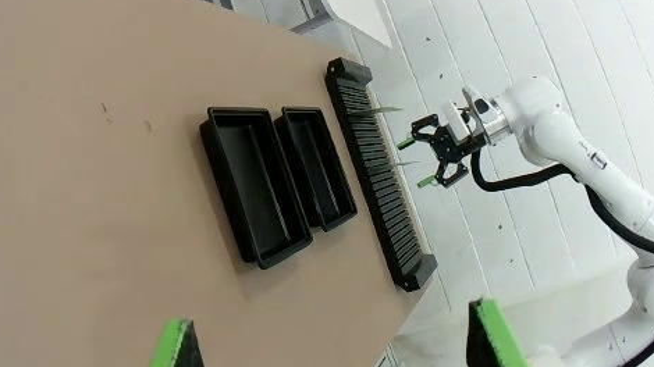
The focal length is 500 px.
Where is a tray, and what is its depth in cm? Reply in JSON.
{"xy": [252, 175], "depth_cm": 62.7}
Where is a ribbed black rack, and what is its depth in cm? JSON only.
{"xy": [347, 78], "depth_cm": 101.9}
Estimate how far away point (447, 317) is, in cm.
216.1
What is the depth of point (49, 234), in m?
0.335
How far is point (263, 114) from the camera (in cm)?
64.9
